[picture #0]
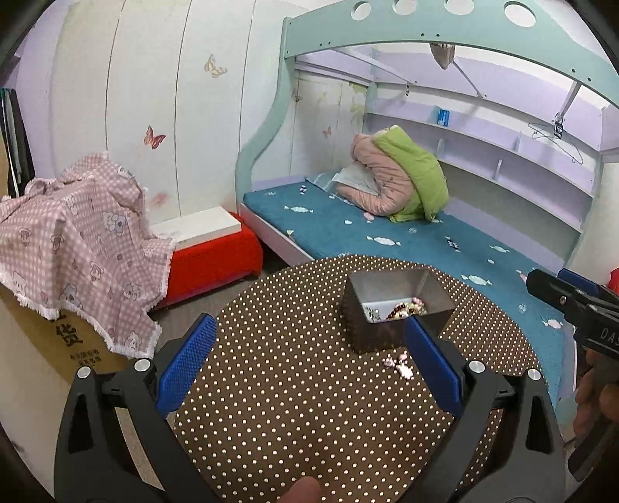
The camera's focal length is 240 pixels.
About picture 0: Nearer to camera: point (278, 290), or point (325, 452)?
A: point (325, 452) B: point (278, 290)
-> A
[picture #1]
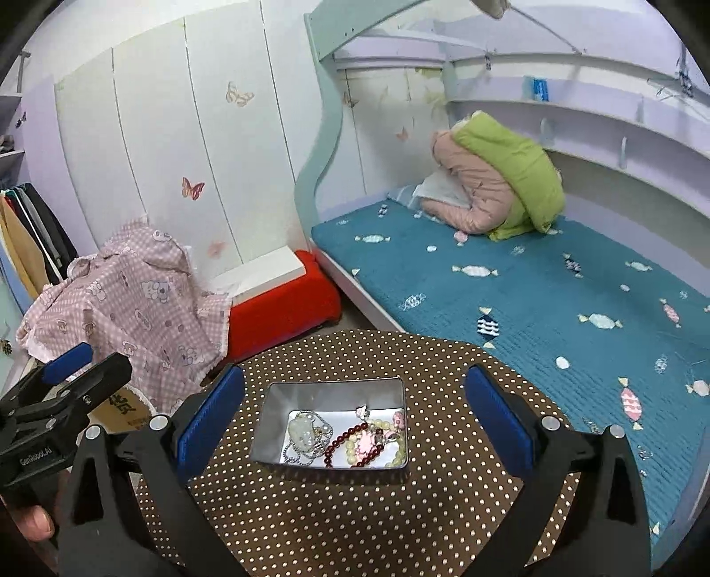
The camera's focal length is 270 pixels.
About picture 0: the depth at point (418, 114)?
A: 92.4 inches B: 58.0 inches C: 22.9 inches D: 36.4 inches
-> B
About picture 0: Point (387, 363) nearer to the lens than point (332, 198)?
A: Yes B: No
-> A
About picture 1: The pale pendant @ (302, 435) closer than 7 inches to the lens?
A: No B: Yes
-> A
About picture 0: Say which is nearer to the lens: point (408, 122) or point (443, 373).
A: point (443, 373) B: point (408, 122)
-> A
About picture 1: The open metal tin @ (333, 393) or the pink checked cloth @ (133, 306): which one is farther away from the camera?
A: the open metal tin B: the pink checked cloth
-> B
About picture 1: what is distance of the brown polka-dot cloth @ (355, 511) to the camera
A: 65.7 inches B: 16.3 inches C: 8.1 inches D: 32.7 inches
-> C
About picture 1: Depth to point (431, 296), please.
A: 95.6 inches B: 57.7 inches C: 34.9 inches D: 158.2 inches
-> C
